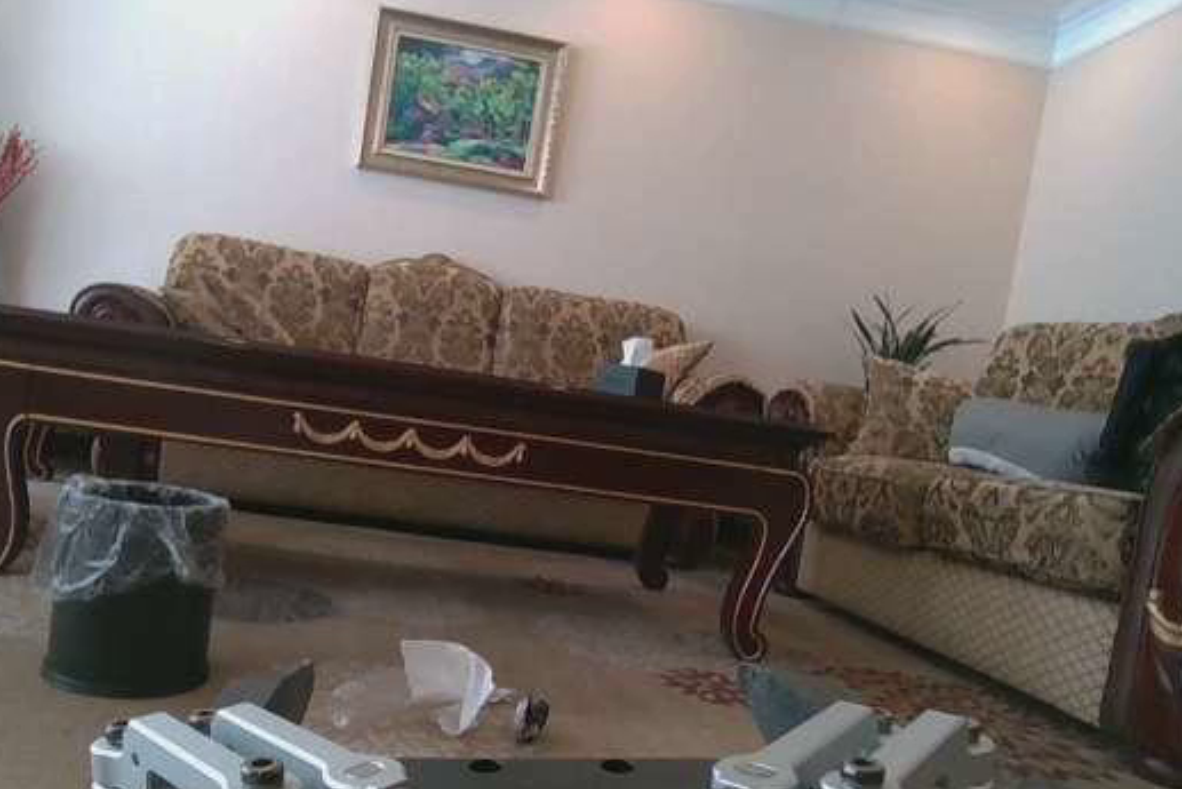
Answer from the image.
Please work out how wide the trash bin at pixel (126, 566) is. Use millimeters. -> 223
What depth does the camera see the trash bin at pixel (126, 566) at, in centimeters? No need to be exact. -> 116
